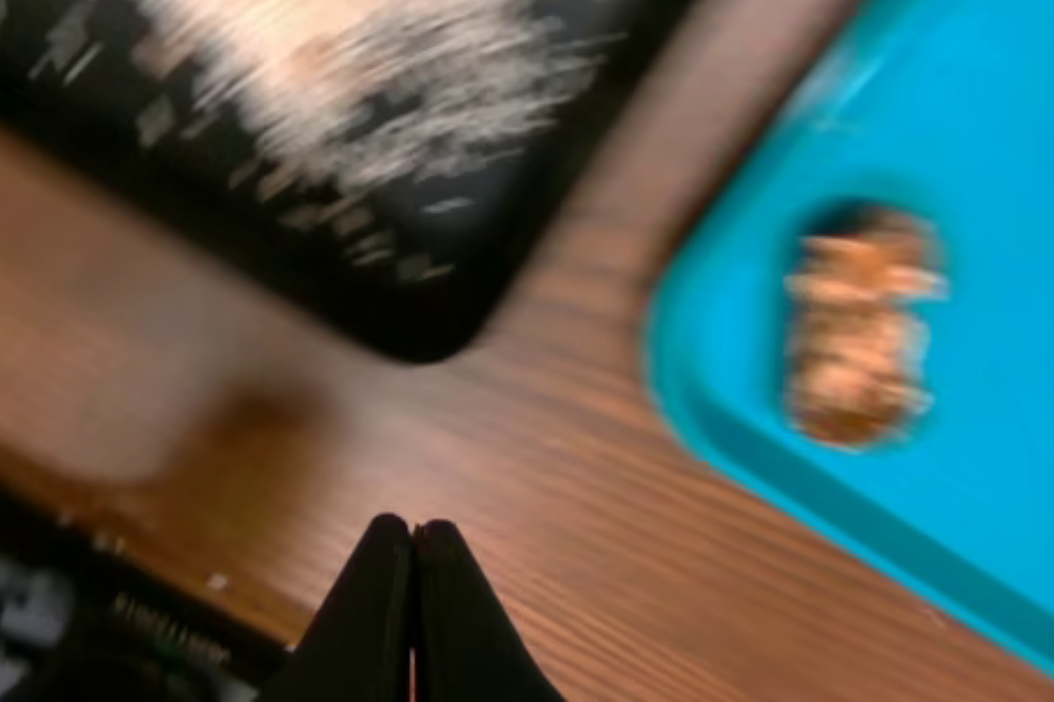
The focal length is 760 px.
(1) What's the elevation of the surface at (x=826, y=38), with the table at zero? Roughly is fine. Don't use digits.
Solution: Zero centimetres
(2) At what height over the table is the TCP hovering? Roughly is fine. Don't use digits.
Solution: Fourteen centimetres
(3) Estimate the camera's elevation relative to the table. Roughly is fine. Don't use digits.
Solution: Twenty-two centimetres
